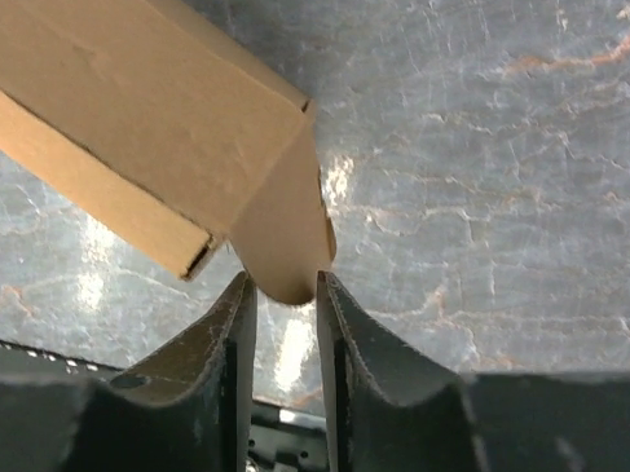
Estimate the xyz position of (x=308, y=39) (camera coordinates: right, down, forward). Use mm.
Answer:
(-4, -124, 316)

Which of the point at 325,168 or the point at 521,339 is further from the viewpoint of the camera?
the point at 521,339

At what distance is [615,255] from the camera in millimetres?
358

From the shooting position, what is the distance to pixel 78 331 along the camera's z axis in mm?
355

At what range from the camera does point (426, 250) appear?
0.351 metres

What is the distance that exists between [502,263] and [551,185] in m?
0.061

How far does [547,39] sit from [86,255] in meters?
0.336

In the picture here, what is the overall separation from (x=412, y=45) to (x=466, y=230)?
128mm

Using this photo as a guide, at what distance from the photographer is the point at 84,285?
0.347m

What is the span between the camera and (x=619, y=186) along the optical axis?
346 millimetres

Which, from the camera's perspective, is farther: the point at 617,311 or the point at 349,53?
the point at 617,311

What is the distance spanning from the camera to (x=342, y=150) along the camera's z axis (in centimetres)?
33.3

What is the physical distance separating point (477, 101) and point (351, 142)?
0.086 meters

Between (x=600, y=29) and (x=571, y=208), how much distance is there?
0.116 metres

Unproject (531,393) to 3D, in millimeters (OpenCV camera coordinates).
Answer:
(15, 11, 35)

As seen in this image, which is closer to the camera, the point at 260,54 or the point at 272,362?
the point at 260,54

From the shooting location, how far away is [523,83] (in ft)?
1.075

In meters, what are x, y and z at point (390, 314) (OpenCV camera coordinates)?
(0.053, 0.055, 0.361)

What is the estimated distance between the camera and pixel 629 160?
342 millimetres

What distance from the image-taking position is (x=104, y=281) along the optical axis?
0.347m

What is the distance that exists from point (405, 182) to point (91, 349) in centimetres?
25.1
